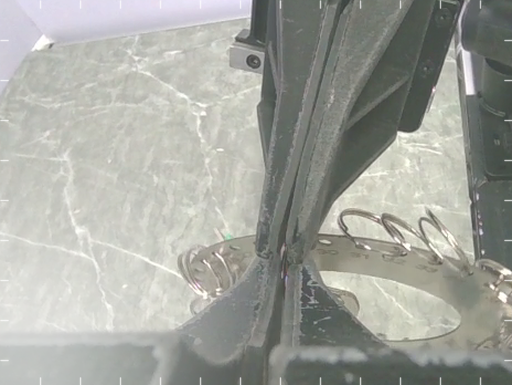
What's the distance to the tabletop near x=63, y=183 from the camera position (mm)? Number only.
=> 636
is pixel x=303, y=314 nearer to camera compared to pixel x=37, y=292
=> Yes.
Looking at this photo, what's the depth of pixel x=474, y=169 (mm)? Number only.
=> 445
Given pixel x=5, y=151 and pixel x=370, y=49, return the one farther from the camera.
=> pixel x=5, y=151
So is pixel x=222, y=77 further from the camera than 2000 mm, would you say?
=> No.
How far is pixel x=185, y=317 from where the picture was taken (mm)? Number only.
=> 464
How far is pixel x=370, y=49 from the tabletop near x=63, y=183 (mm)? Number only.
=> 583
